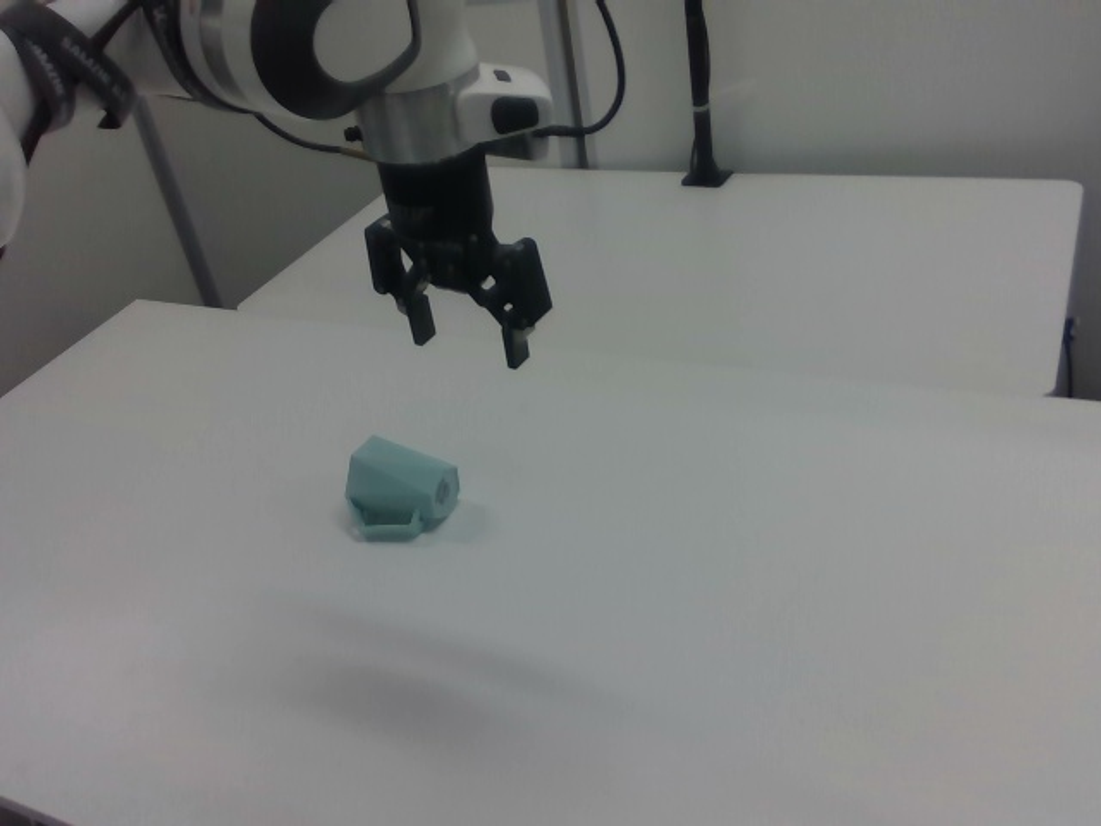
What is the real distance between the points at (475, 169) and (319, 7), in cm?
17.5
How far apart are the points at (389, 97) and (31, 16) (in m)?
0.201
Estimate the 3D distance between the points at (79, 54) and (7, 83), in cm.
5.4
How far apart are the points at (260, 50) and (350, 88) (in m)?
0.052
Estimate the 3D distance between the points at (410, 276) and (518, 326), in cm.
9.2
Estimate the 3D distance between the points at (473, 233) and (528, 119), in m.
0.087
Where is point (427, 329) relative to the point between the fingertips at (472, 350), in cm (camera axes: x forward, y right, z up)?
1.7, -3.7, 1.7
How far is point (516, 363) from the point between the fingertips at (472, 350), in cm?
4.9
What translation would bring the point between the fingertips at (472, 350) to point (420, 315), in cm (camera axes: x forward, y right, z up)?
0.6, -4.1, 2.7
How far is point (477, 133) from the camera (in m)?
0.680
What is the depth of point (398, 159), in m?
0.678
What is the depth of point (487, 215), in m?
0.729
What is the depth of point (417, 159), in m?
0.676
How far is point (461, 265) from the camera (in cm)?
74.1
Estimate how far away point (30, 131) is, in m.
0.566
